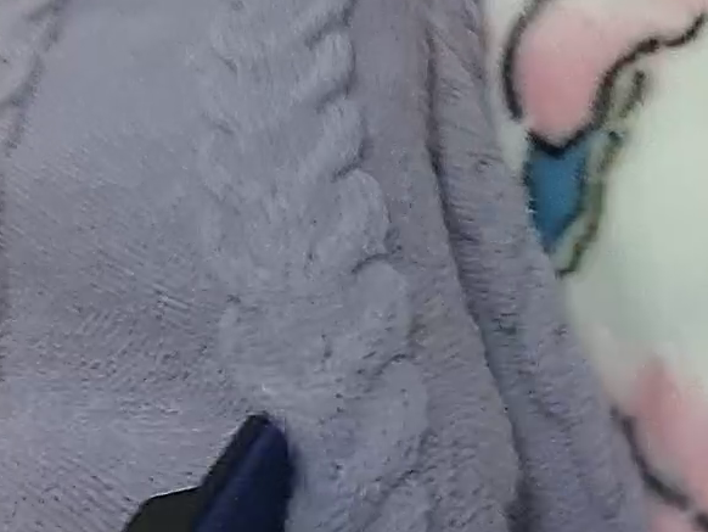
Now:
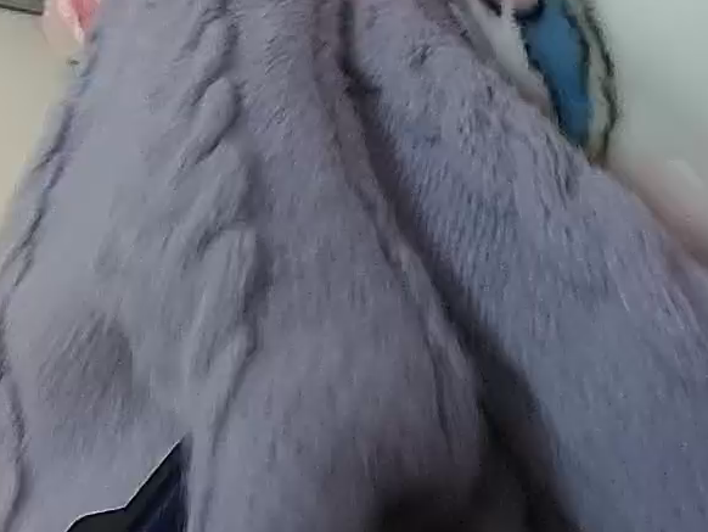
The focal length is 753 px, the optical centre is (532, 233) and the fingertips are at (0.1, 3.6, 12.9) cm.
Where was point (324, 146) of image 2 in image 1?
[428, 214]
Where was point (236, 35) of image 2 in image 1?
[356, 54]
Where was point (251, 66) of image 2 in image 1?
[372, 95]
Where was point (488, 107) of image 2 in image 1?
[522, 244]
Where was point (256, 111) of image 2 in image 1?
[381, 147]
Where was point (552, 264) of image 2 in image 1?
[530, 384]
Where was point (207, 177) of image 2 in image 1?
[349, 199]
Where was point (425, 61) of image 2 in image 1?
[483, 169]
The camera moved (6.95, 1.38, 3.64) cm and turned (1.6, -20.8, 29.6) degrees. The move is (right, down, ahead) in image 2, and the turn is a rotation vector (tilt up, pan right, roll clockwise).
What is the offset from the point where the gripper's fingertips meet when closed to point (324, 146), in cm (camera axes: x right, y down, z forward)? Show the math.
Same point in image 1: (428, 214)
Lens distortion: small
Corrected for the turn = (428, 214) rotated by (-1.6, 20.8, -29.6) degrees = (702, 218)
Shift in x = 702 - 324 = 378 px
Pixels from centre = 702 - 532 = 170 px
Depth = (focal length * move right - pixels from centre * move ahead) / shift = (753 * 6.95 - 170 * 3.64) / 378 = (5233.35 - 618.8) / 378 = 4614.55 / 378 = 12.2 cm
Right of the camera = (x - centre x) * depth / focal length = (324 - 532) * 12.2 / 753 = -3.4 cm
Down from the camera = (y - centre y) * depth / focal length = (146 - 233) * 12.2 / 753 = -1.4 cm
From the fingertips = (right, down, depth) - fingertips = (-3.4, -1.4, 12.2) - (0.1, 3.6, 12.9) = (-3.5, -5.0, -0.7) cm
Between the fingers? no
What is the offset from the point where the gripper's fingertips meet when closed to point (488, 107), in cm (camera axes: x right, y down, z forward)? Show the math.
Same point in image 1: (522, 244)
Lens distortion: small
Corrected for the turn = (522, 244) rotated by (-1.6, 20.8, -29.6) degrees = (807, 197)
Shift in x = 807 - 488 = 319 px
Pixels from centre = 807 - 532 = 275 px
Depth = (focal length * move right - pixels from centre * move ahead) / shift = (753 * 6.95 - 275 * 3.64) / 319 = (5233.35 - 1001) / 319 = 4232.35 / 319 = 13.3 cm
Right of the camera = (x - centre x) * depth / focal length = (488 - 532) * 13.3 / 753 = -0.8 cm
Down from the camera = (y - centre y) * depth / focal length = (107 - 233) * 13.3 / 753 = -2.2 cm
From the fingertips = (right, down, depth) - fingertips = (-0.8, -2.2, 13.3) - (0.1, 3.6, 12.9) = (-0.9, -5.8, 0.4) cm
Between the fingers? no
